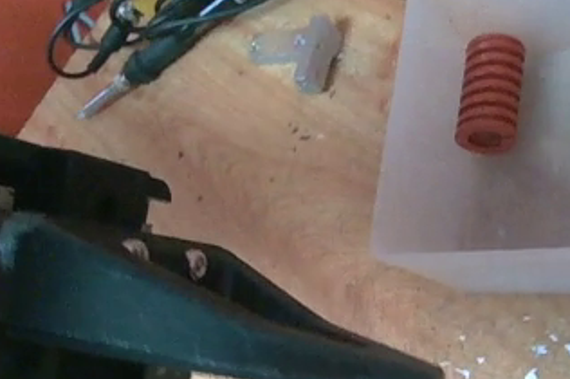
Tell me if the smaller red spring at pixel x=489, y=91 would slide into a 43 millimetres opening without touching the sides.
Yes
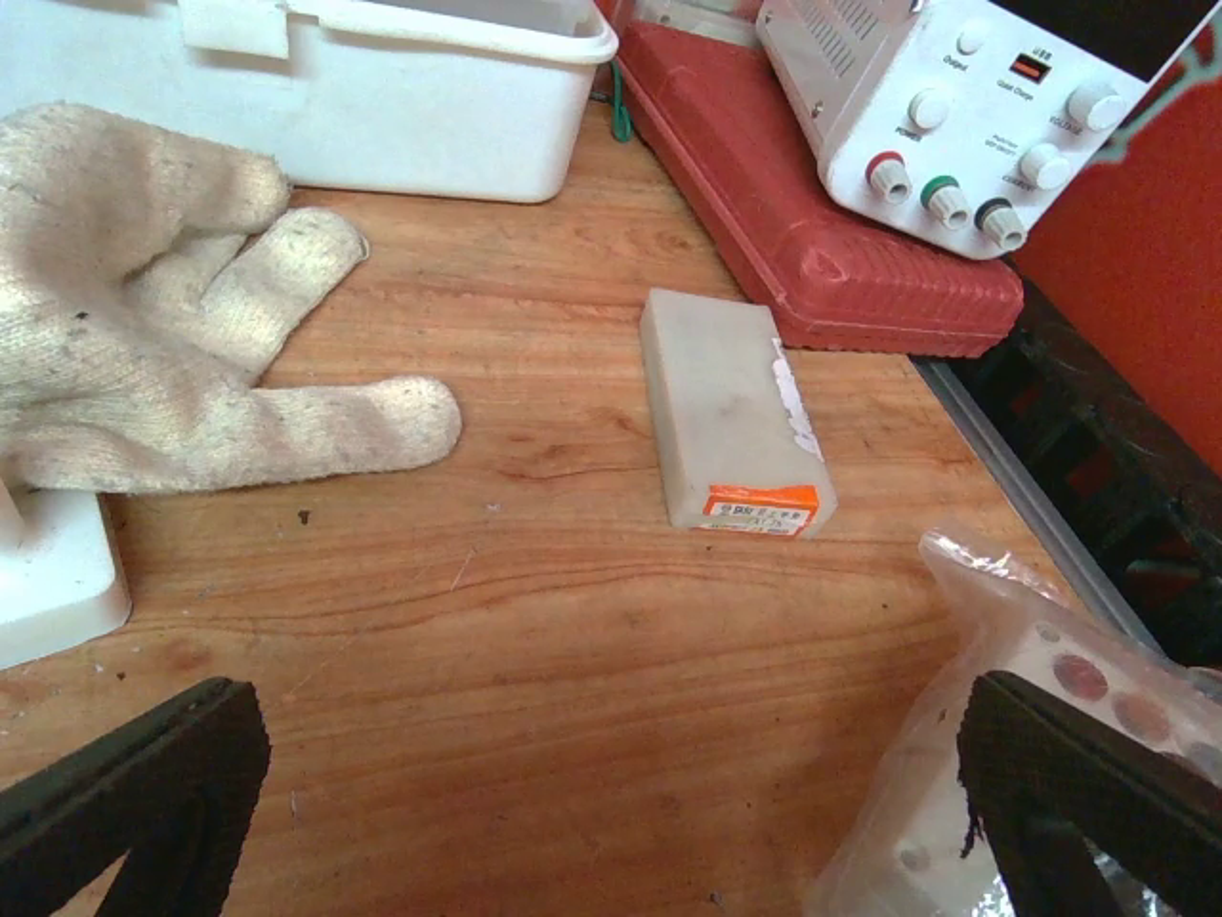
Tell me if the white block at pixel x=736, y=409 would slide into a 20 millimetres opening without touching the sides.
No
